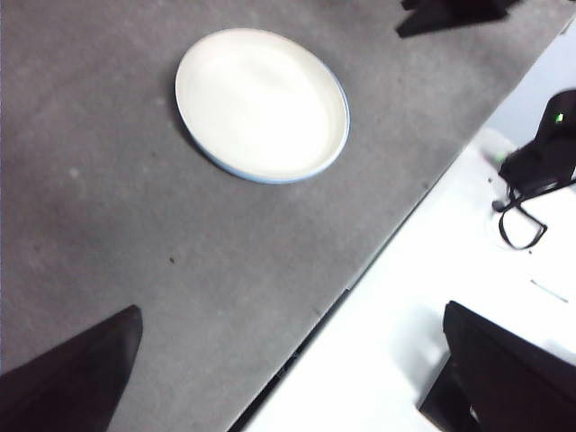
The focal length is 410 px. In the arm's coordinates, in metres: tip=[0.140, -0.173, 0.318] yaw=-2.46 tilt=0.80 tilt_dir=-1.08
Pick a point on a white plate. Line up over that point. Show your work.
White plate: pixel (263, 105)
Going straight down, the gripper lands at: (236, 375)
Offset right in the image ≈ 0.015 m
Offset up in the image ≈ 0.303 m
Image right, in the arm's axes = (cos(yaw), sin(yaw)) = (cos(-2.46), sin(-2.46)) = (-0.777, -0.630)
Image up, in the arm's axes = (-sin(yaw), cos(yaw)) = (0.630, -0.777)
Move = offset right × image right + offset up × image up = 0.015 × (-0.777, -0.630) + 0.303 × (0.630, -0.777) = (0.179, -0.245) m
Goal = tip + move = (0.140, -0.173) + (0.179, -0.245) = (0.319, -0.418) m
Distance to move = √(0.179² + (-0.245)²) = 0.303 m
Lined up before moving (within 0.02 m)? 0.303 ≥ 0.02, so no
